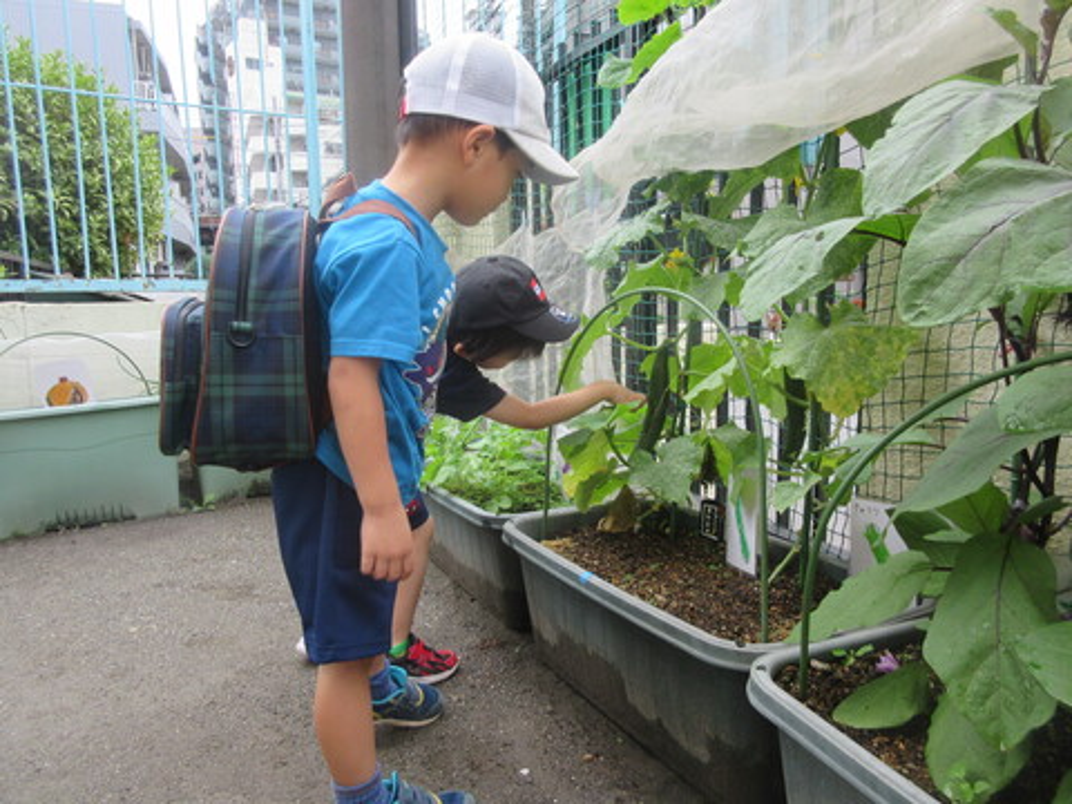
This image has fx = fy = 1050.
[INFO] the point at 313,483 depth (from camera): 127 cm
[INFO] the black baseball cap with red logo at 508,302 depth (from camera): 160 cm
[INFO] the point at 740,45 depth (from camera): 118 cm
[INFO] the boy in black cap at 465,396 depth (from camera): 165 cm
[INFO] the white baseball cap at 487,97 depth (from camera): 128 cm
